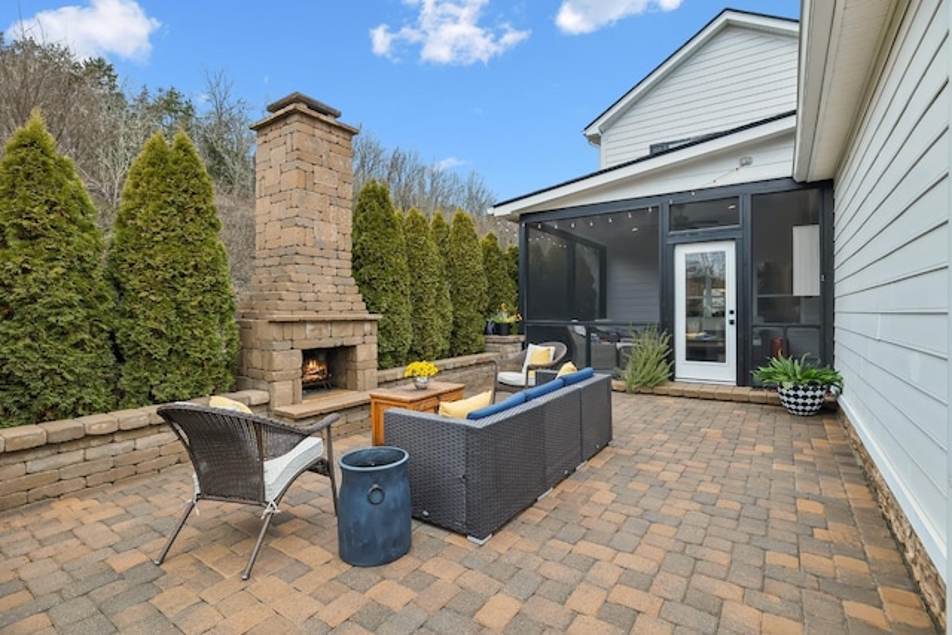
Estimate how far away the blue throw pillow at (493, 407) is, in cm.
288.5
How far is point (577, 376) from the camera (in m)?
3.943
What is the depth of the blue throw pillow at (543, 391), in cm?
345.0
